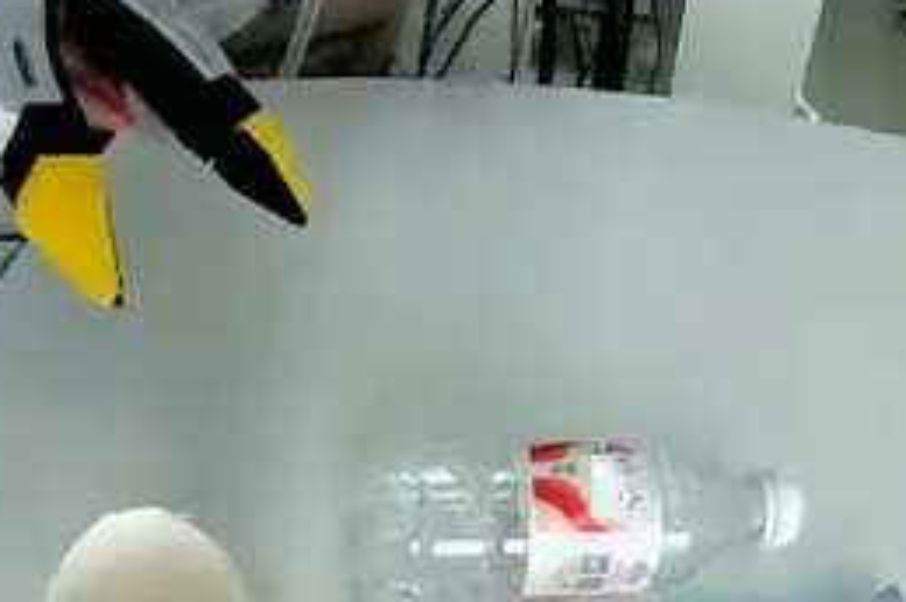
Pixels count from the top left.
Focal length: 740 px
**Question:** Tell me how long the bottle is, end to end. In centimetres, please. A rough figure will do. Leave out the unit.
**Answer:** 18

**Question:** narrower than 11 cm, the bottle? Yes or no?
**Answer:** Yes.

